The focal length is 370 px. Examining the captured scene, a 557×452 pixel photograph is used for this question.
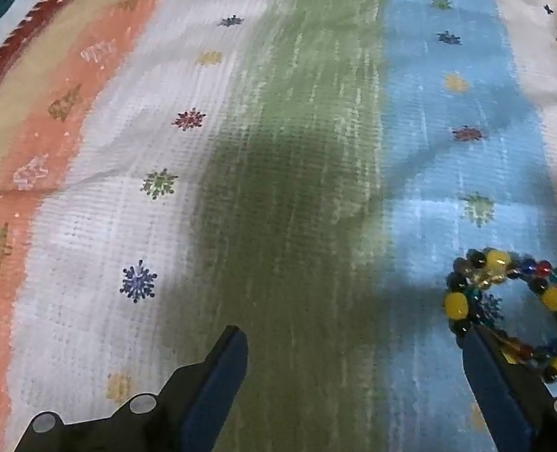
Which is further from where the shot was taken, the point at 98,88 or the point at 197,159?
the point at 98,88

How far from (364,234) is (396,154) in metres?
0.058

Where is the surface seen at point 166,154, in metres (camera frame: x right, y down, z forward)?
(-0.073, -0.045, 0.228)

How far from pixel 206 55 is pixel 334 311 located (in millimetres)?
217

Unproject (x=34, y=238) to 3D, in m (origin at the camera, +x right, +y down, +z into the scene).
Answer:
(-0.165, 0.006, 0.210)

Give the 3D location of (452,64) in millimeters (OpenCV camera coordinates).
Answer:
(131, -130, 250)

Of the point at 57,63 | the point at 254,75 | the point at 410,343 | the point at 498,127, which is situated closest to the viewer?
the point at 410,343

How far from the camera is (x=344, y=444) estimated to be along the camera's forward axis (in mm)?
147

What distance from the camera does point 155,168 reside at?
0.223 metres

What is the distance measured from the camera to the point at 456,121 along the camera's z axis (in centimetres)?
22.3

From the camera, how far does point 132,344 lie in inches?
6.94

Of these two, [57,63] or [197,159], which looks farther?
[57,63]

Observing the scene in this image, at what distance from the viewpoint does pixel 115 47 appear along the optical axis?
29.6 cm

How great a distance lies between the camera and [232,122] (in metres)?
0.236

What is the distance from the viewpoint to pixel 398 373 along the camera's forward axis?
0.160 metres

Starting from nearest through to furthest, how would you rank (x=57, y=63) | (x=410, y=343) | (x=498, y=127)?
(x=410, y=343), (x=498, y=127), (x=57, y=63)

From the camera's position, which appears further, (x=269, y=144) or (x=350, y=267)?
(x=269, y=144)

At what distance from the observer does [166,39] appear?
289 millimetres

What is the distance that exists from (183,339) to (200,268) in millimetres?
38

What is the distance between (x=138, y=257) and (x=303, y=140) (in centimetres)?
11.9

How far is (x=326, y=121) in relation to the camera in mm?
230

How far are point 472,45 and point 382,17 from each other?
82mm

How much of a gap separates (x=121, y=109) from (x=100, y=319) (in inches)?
6.06
